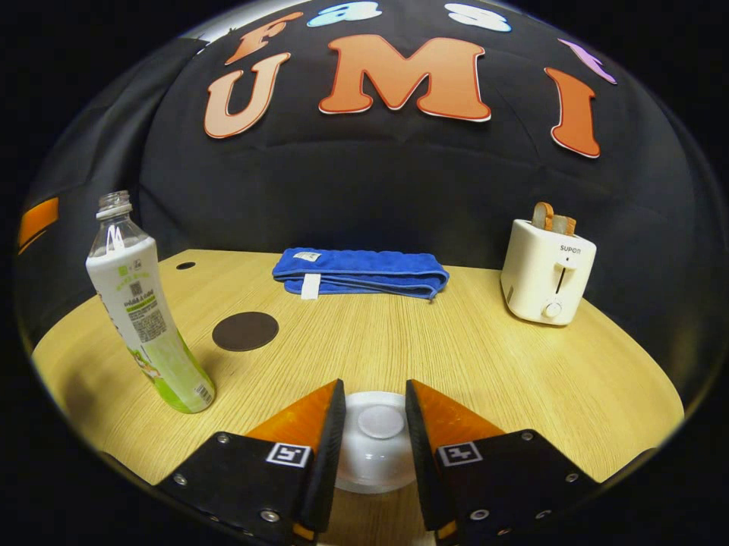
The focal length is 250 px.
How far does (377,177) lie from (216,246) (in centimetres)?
53.8

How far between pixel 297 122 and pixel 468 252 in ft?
1.852

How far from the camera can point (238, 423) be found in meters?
0.153

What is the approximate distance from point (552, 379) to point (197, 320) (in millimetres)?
503

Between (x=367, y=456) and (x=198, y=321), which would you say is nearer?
(x=367, y=456)

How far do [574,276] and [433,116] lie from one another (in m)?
0.466

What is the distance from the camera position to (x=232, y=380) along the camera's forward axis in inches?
8.12

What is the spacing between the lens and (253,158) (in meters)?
0.514

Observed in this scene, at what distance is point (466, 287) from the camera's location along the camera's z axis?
49.3cm

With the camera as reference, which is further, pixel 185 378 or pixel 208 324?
pixel 208 324

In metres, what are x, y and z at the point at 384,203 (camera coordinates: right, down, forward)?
(0.047, -0.186, 0.552)

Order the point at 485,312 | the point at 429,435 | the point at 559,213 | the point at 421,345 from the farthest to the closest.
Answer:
the point at 559,213 → the point at 485,312 → the point at 421,345 → the point at 429,435

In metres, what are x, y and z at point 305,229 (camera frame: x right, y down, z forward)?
(-0.152, -0.128, 0.608)

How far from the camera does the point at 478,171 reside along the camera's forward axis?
1.562ft

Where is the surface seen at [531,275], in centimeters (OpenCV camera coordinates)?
(26.8, 0.3, 32.6)

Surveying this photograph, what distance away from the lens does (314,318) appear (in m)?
0.351

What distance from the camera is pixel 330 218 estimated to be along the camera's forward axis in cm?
58.6

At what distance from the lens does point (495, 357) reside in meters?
0.265

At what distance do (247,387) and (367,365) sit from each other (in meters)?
0.135

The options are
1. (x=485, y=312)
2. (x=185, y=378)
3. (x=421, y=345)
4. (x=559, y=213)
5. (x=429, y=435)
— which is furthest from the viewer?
(x=559, y=213)

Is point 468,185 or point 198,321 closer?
point 198,321

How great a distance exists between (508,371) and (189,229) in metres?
0.883

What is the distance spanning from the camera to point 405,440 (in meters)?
0.102
